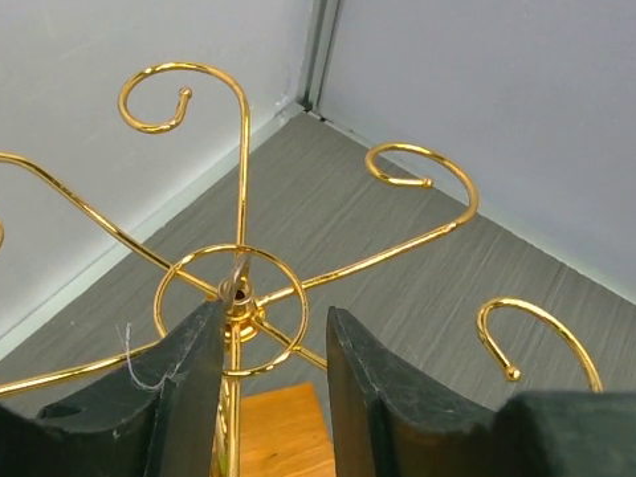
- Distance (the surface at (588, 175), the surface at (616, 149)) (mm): 47
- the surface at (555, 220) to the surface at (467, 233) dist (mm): 136
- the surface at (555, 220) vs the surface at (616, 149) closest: surface at (616, 149)
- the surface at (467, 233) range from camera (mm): 670
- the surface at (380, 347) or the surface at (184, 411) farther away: surface at (380, 347)
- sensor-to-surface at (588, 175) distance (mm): 651
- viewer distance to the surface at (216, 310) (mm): 134
